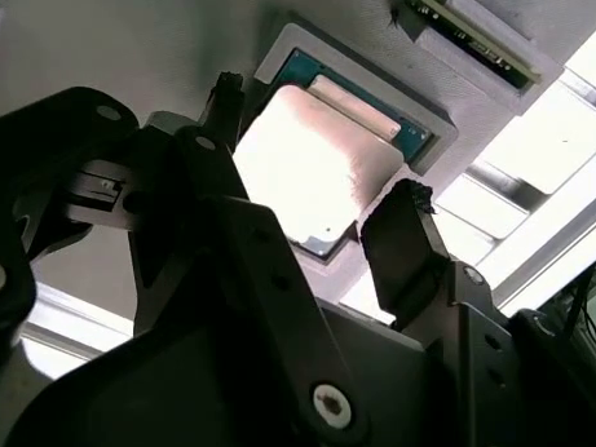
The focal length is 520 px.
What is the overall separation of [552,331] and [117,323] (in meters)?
0.17

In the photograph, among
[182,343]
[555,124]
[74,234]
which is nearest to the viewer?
[182,343]

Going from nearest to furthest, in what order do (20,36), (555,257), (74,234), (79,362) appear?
(74,234)
(20,36)
(555,257)
(79,362)

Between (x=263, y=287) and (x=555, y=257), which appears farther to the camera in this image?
(x=555, y=257)

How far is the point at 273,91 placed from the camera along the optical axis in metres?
0.14

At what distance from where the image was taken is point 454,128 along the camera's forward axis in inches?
5.75

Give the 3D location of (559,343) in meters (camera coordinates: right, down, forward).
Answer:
(0.053, 0.024, 0.107)

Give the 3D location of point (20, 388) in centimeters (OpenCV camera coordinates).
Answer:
(-3.4, 2.0, 6.2)

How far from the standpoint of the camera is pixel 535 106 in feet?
0.53

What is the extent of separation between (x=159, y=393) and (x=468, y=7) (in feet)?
0.34

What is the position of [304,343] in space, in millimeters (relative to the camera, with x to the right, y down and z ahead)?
(1, 16, 71)

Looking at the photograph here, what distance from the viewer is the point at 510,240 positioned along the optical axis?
19.4 centimetres

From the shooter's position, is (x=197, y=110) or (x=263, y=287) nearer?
(x=263, y=287)

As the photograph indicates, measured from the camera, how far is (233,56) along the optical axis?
14.3cm

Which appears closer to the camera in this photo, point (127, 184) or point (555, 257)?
point (127, 184)

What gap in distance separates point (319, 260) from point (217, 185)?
0.257 ft

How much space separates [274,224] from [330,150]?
0.193ft

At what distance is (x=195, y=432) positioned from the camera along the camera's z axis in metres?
0.06

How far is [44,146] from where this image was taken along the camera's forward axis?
0.279ft

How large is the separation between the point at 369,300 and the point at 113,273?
9.9 centimetres

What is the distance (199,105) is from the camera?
0.15 meters

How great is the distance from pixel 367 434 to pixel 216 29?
4.45 inches

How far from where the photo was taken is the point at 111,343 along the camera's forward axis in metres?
0.22
